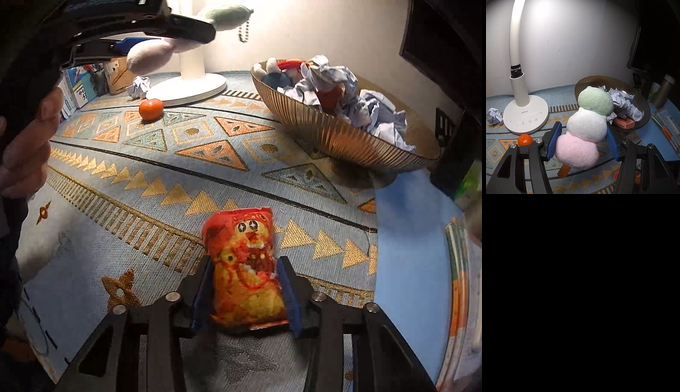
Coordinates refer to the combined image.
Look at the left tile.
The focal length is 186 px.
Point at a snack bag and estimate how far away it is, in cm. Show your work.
Pixel: (245, 265)
Endpoints: (212, 272), (275, 264)
Span in pixels = √((275 − 212)² + (272 − 264)²) = 64 px
Physical span ≈ 3.8 cm
Distance = focal length × physical span ÷ span in pixels = 186 × 3.8 ÷ 64 = 11.0 cm
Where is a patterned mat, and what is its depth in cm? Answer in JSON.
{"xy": [168, 169], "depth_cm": 17.7}
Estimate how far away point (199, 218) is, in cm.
14.7
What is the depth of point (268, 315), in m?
0.091
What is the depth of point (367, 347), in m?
0.045
